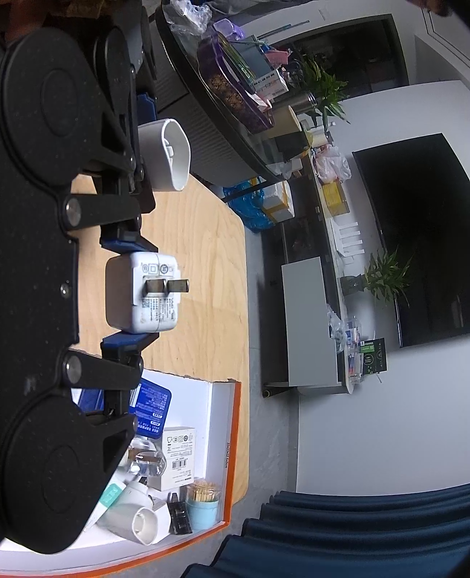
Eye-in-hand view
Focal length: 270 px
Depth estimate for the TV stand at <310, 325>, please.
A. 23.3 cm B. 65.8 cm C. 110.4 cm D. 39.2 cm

C. 110.4 cm

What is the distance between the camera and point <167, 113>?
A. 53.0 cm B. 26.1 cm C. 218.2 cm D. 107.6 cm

A. 53.0 cm

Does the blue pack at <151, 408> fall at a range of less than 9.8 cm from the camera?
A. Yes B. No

B. No

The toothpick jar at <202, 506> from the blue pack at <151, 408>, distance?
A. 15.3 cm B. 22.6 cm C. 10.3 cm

A. 15.3 cm

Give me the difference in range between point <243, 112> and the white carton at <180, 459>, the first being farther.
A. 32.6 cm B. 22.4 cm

B. 22.4 cm

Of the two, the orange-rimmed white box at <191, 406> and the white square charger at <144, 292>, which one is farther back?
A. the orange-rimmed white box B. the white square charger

A. the orange-rimmed white box

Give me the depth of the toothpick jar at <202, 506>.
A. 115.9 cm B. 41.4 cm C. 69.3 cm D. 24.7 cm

D. 24.7 cm

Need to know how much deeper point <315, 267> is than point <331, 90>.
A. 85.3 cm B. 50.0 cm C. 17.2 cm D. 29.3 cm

B. 50.0 cm

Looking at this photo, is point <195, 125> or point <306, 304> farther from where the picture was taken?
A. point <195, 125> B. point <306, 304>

B. point <306, 304>

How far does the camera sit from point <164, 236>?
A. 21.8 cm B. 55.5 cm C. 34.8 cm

C. 34.8 cm

